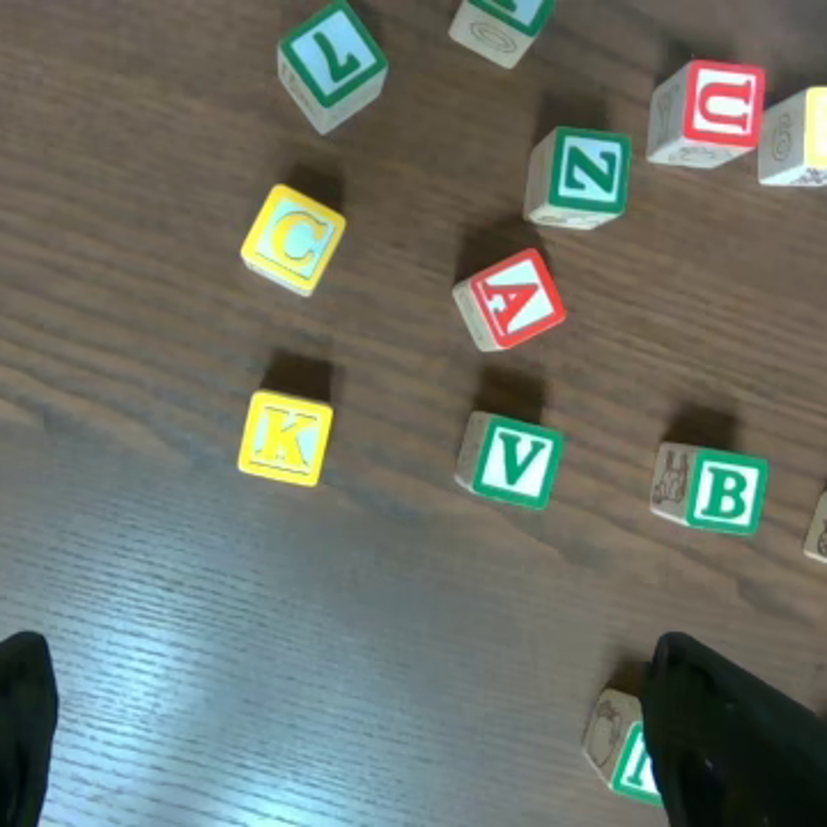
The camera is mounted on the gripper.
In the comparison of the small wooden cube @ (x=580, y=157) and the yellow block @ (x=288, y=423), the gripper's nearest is the yellow block.
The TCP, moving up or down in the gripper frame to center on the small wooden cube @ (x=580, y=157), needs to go 3.6 cm up.
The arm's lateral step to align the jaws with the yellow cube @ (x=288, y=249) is 2.0 cm to the left.
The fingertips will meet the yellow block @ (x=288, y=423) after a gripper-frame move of 2.0 cm to the left, 5.1 cm down and 17.3 cm forward.
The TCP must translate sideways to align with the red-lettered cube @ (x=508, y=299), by 6.1 cm to the right.
